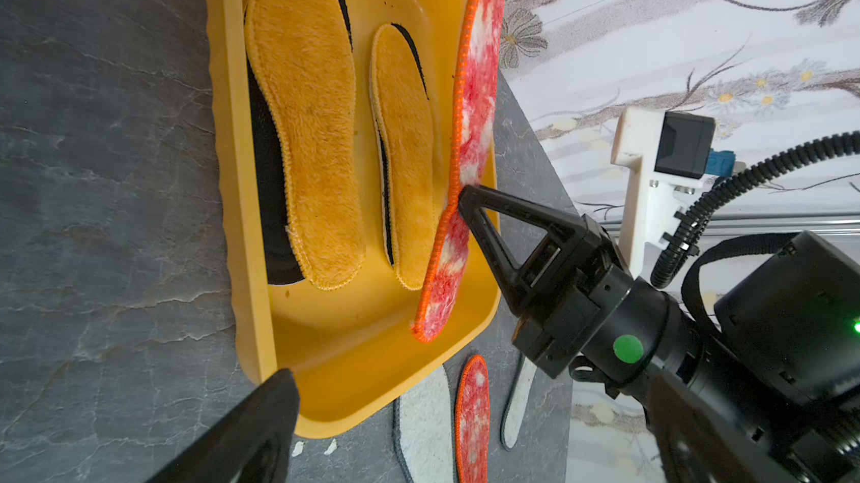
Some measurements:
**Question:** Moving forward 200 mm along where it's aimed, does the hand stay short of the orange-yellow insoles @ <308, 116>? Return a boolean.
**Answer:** false

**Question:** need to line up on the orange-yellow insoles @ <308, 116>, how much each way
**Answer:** 115 mm left / 29 mm up

